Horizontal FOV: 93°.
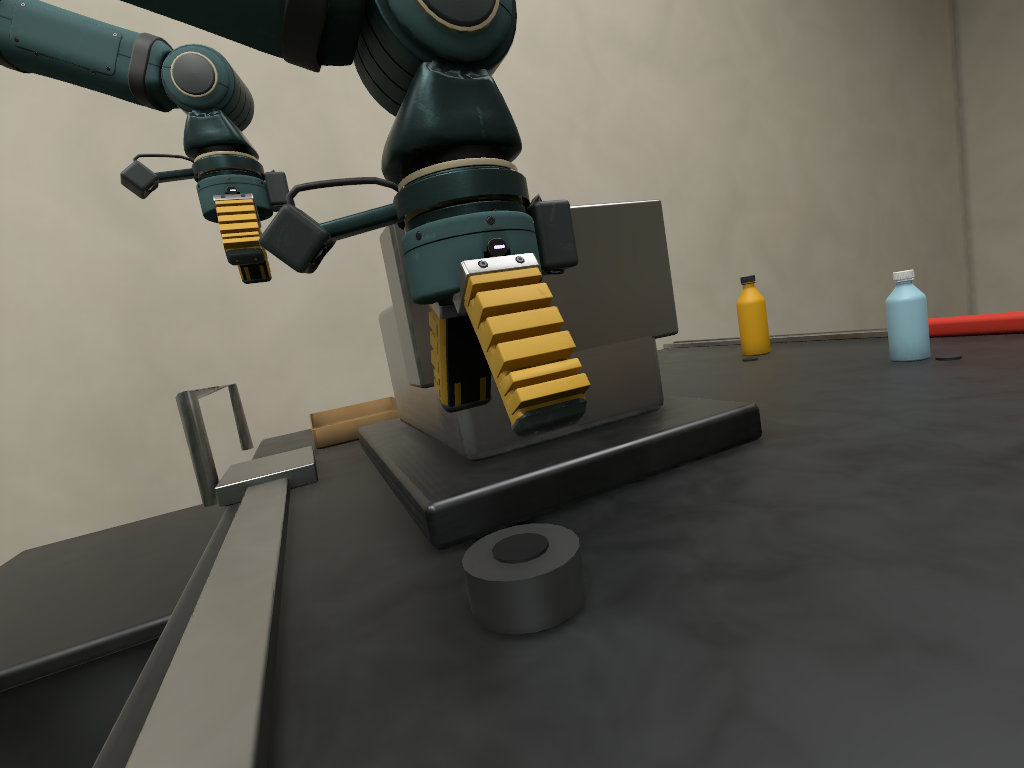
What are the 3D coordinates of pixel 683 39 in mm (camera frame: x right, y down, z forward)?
(815, -1637, 2311)

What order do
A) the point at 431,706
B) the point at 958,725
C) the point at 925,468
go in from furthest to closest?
the point at 925,468
the point at 431,706
the point at 958,725

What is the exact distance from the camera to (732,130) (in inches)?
96.67

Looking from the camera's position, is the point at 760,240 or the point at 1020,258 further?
the point at 1020,258

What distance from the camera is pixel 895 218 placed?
3013 millimetres

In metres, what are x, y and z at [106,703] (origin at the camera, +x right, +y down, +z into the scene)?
(-0.606, 0.477, 0.726)

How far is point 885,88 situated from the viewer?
9.598 ft

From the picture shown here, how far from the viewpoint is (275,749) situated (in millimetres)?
210

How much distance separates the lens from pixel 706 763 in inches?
6.70

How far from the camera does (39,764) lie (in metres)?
0.698

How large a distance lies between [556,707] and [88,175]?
1944mm

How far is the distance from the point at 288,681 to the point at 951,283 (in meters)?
4.402

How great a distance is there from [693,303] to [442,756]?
2.452 meters

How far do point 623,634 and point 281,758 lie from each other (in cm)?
16.1

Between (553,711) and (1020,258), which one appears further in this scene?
(1020,258)

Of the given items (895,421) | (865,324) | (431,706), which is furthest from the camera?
(865,324)

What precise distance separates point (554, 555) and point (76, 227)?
72.95 inches

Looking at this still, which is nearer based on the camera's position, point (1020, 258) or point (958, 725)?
point (958, 725)

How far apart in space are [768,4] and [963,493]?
3168 millimetres

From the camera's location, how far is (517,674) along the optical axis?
23.0 cm

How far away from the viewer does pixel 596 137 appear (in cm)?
214.3

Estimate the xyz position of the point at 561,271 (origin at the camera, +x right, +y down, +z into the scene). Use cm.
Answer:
(2.8, -6.3, 27.3)

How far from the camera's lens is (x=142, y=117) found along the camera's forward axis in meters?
1.499
